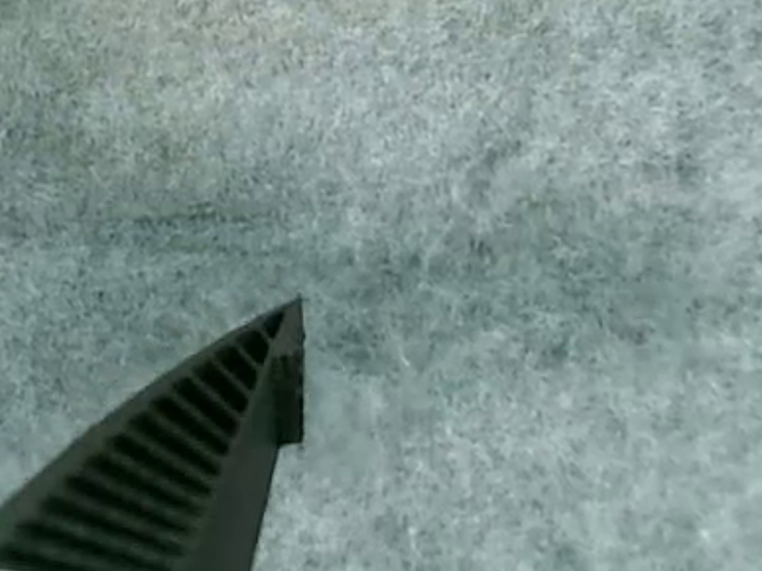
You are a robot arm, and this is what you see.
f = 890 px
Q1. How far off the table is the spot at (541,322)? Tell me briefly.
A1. Relative to the table, the height of the spot at (541,322) is 0.000 m.

